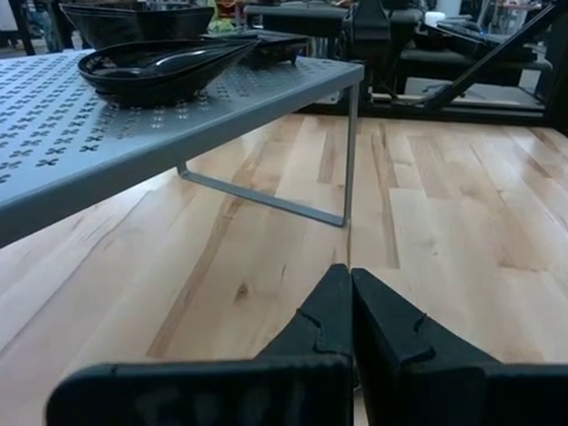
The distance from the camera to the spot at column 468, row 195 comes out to 44.3 cm.
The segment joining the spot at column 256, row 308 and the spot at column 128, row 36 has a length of 22.8 cm.
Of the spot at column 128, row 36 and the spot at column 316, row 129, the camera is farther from the spot at column 316, row 129.
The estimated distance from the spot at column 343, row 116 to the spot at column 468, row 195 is 30.7 cm.
